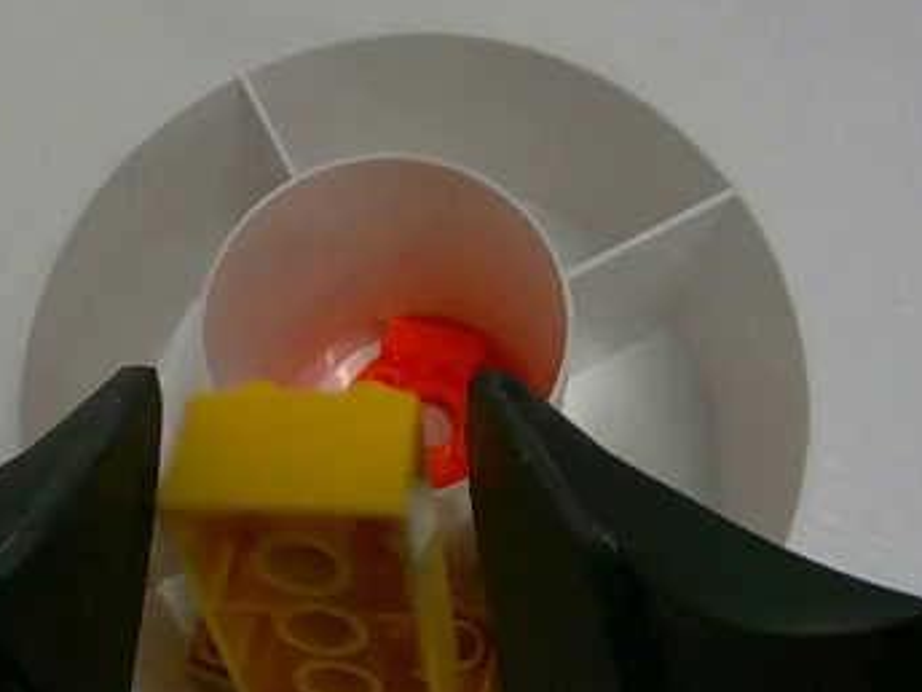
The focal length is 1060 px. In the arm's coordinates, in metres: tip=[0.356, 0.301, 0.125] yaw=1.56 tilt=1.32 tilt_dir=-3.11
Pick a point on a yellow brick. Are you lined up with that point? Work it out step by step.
Yellow brick: pixel (320, 594)
Going straight down, the gripper lands at: (407, 564)
Gap right in the image ~ 0.001 m
Gap up in the image ~ -0.027 m
Image right, in the arm's axes = (cos(yaw), sin(yaw)) = (cos(1.56), sin(1.56)) = (0.011, 1.000)
Image up, in the arm's axes = (-sin(yaw), cos(yaw)) = (-1.000, 0.011)
Move = gap right * image right + gap up * image up = 0.001 * (0.011, 1.000) + (-0.027) * (-1.000, 0.011) = (0.027, 0.001) m
Goal = tip + move = (0.356, 0.301) + (0.027, 0.001) = (0.383, 0.302) m
Length of the move = sqrt(0.027**2 + 0.001**2) = 0.027 m
Lined up (within 0.02 m)? 0.027 >= 0.02, so no
